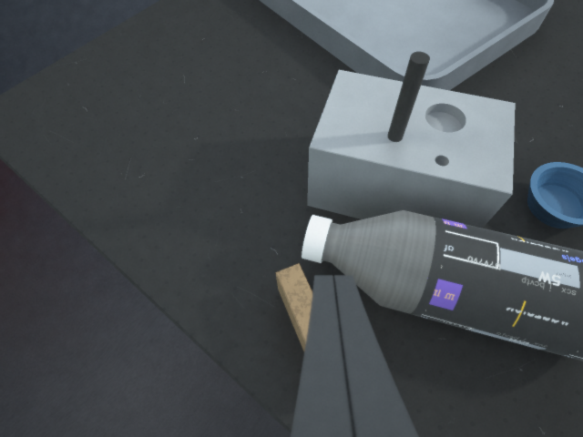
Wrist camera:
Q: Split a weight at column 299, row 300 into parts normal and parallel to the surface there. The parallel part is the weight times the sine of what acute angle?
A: 0°
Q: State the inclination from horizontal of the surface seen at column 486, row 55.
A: 89°
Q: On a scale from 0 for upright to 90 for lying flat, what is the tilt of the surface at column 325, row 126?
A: 90°
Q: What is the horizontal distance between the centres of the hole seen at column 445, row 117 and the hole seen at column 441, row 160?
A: 0.04 m
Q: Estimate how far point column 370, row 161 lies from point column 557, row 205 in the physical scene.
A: 0.17 m
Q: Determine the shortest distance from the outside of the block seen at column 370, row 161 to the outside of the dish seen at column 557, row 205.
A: 0.03 m
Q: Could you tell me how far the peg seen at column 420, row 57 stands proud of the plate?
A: 0.06 m
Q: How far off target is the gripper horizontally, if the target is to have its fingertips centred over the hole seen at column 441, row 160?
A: 0.13 m
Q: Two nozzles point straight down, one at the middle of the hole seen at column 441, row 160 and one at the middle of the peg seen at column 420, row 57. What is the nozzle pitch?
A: 0.03 m
